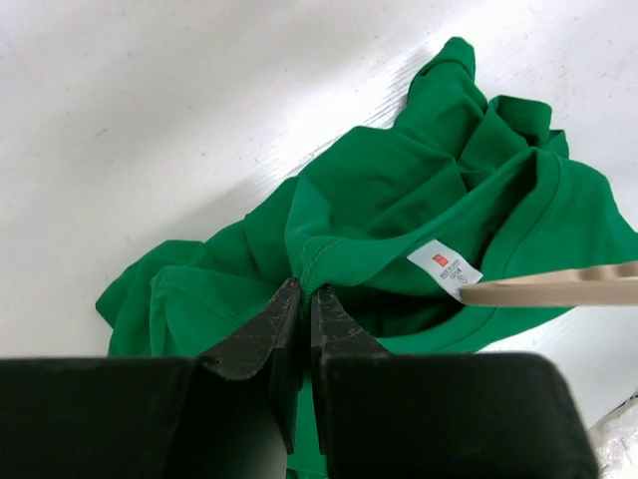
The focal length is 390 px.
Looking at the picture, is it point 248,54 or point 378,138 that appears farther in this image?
point 248,54

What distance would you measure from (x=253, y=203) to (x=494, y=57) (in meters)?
0.240

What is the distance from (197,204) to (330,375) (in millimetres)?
295

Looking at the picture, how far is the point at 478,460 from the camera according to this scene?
1.12 inches

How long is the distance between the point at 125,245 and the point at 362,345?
0.273 m

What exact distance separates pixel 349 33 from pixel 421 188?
149 mm

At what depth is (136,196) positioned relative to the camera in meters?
0.304

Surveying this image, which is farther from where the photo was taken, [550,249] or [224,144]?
[224,144]

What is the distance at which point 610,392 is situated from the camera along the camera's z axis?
320 millimetres

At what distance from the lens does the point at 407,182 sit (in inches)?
11.29

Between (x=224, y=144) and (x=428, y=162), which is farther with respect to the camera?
(x=224, y=144)

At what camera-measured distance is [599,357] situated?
1.053ft

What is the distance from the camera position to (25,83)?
304mm

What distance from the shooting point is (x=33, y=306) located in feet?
0.965

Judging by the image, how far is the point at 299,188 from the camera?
27.1 centimetres

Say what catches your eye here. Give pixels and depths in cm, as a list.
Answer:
- white label (444, 267): 21.3 cm

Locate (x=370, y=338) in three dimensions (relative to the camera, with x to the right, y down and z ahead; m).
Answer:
(0.011, 0.021, 0.088)

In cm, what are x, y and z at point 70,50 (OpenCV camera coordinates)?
(-20.1, -15.5, 30.8)
